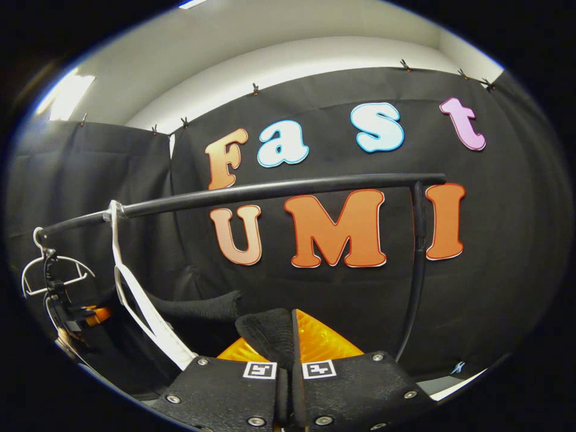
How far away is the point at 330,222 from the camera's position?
70.3 cm

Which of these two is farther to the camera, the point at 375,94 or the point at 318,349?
the point at 375,94

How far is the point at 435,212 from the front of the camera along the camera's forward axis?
549 mm

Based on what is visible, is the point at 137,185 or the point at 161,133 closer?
the point at 137,185

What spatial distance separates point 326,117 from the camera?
707 millimetres

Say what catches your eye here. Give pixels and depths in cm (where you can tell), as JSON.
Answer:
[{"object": "small white hanger", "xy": [82, 275]}, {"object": "dark clothes rail", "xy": [272, 191], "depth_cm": 20.1}]

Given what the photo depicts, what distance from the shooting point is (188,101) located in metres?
1.088

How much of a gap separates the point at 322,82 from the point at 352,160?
0.504m

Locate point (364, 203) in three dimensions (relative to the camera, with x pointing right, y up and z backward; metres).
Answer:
(0.274, 0.054, -0.650)

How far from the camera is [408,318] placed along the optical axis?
21.2 cm

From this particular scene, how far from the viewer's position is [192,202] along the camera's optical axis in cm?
19.5

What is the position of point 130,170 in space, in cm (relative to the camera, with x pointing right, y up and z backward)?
(-93.6, 31.9, -82.1)

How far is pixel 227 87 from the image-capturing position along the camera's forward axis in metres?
0.975

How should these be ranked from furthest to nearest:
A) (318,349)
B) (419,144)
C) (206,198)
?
1. (419,144)
2. (206,198)
3. (318,349)

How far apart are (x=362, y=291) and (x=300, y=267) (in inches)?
11.05

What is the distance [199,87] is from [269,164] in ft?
3.625

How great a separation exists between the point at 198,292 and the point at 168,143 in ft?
4.039

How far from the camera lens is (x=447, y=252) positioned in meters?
0.526
